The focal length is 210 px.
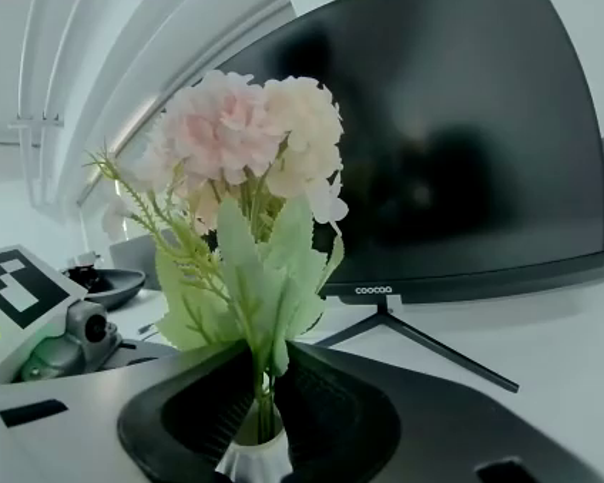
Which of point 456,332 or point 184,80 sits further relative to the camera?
point 184,80

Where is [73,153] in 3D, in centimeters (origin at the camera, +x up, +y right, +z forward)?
(74.9, -190.4, 112.0)

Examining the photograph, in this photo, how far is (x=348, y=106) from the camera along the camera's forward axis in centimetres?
20.6

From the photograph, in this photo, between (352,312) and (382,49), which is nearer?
(382,49)

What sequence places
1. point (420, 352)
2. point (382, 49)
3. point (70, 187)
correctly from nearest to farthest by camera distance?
point (382, 49) < point (420, 352) < point (70, 187)

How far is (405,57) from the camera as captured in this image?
17.0 centimetres

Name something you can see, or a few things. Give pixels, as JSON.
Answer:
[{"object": "green stems", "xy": [261, 408]}]

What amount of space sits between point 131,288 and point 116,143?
3.957ft

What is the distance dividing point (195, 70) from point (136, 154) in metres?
0.69

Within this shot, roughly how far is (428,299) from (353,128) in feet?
1.03

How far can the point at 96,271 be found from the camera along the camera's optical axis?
0.68 metres

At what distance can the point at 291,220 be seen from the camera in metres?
0.10

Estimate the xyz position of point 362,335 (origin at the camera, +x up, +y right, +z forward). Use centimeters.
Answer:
(-14.7, 9.7, 32.6)

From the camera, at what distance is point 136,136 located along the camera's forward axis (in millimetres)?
989

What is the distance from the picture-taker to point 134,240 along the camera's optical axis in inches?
28.15

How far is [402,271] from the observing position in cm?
24.1

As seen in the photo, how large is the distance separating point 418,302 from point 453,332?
96mm

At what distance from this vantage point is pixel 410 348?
272mm
